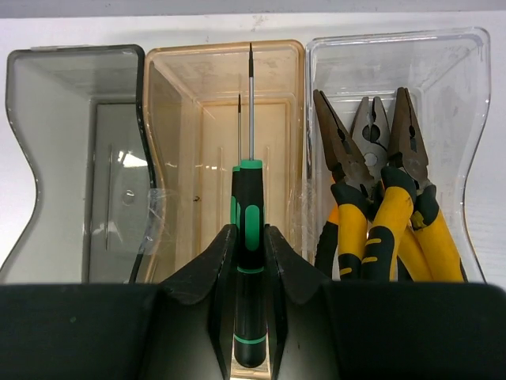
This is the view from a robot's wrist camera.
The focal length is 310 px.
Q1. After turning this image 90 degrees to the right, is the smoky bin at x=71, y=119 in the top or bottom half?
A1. Top

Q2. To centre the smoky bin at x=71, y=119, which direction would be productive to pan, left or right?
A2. Left

